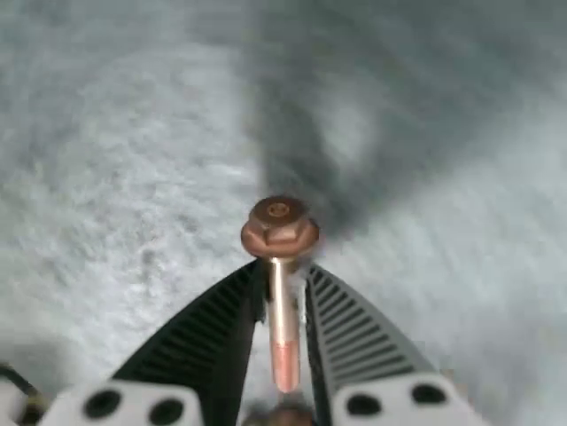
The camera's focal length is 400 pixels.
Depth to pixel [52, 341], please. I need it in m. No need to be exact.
Roughly 0.19 m
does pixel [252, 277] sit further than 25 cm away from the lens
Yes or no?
No
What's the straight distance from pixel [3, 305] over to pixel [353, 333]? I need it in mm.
Roughly 163 mm
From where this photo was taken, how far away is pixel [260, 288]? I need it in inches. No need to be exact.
Roughly 5 in
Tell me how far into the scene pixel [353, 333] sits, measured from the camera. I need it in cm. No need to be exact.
Roughly 10 cm
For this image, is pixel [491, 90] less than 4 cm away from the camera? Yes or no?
No
